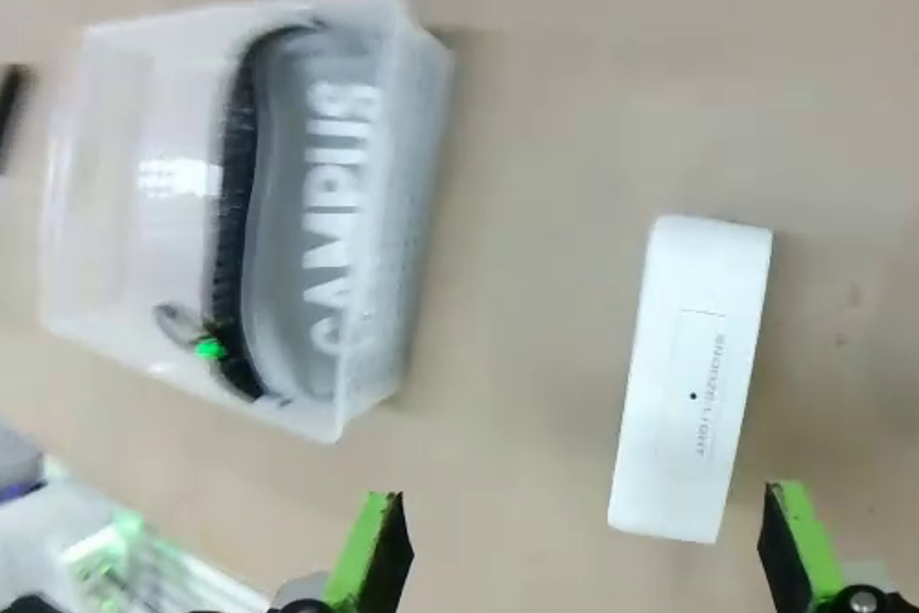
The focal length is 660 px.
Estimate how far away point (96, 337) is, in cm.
36.8
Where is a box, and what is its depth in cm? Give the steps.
Pixel: (698, 376)
Endpoints: (664, 539), (713, 220)
Size in pixels = sqrt((713 - 664)**2 + (539 - 220)**2) = 323 px
Physical size ~ 13.1 cm
Distance from the camera = focal length * physical size / size in pixels = 660 * 13.1 / 323 = 26.8 cm
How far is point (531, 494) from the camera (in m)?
0.353
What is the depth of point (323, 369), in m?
0.318
